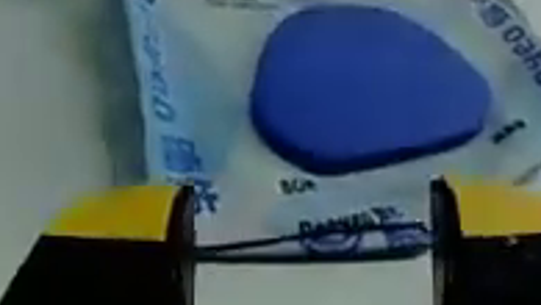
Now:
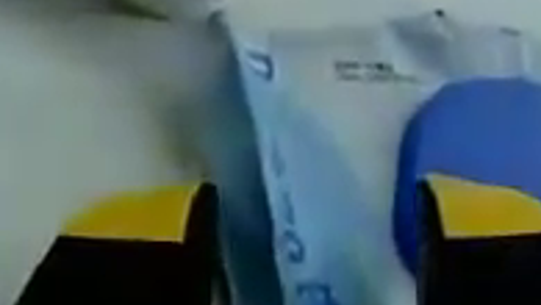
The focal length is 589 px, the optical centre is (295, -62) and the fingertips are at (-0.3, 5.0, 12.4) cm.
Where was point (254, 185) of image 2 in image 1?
[128, 67]
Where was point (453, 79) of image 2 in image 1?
[309, 5]
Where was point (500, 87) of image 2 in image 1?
[353, 12]
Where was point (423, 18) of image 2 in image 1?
out of view
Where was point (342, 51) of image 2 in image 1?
out of view
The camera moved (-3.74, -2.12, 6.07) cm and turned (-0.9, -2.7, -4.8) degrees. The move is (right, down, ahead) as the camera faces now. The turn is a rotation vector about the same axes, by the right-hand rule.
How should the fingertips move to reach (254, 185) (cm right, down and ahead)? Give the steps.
Same point in image 1: (128, 67)
Lens distortion: large, but it has little effect on this depth
Without the rotation = (128, 67) rotated by (0.9, 2.7, 4.8) degrees = (148, 43)
Parallax in y = 43 - 185 = -142 px
Pixels from centre = 43 - (-62) = 105 px
Depth = (focal length * move down - pixels from centre * move ahead) / parallax = (589 * (-2.12) - 105 * 6.07) / (-142) = (-1248.68 - 637.35) / (-142) = -1886.03 / (-142) = 13.3 cm
Right of the camera ≈ -1.0 cm
Down from the camera ≈ 6.0 cm
From the fingertips = (right, down, depth) - fingertips = (-1.0, 6.0, 13.3) - (-0.3, 5.0, 12.4) = (-0.7, 1.0, 0.9) cm
Between the fingers? maybe
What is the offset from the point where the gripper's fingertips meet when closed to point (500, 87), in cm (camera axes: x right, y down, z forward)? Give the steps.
Same point in image 1: (353, 12)
Lens distortion: too large to triangulate
Depth by eye ≈ 19.1 cm
Right of the camera ≈ 7.1 cm
Down from the camera ≈ 5.2 cm
From the fingertips = (right, down, depth) - fingertips = (7.1, 5.2, 19.1) - (-0.3, 5.0, 12.4) = (7.4, 0.2, 6.7) cm
Between the fingers? no
